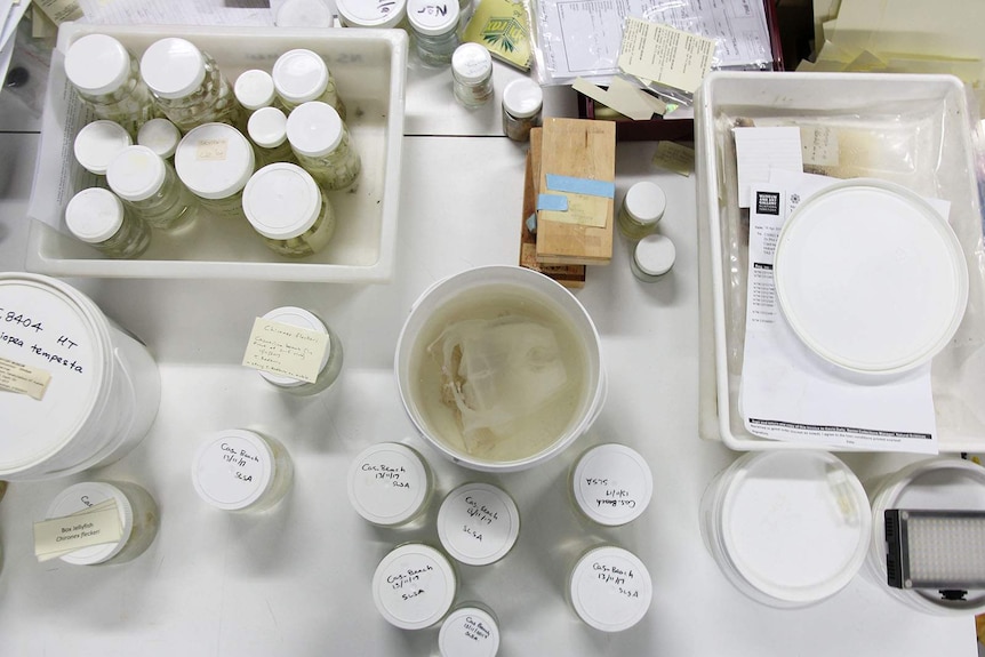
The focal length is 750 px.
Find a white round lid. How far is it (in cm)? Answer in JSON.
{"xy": [870, 278], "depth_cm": 72.0}
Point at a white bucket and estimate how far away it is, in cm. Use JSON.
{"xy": [786, 526], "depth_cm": 75.8}
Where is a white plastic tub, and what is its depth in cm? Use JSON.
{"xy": [222, 239], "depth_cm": 86.9}
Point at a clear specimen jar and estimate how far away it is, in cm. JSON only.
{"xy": [187, 85], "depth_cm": 75.6}
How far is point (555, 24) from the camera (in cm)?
91.1
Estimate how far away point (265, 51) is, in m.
0.83
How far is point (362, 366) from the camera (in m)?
0.85
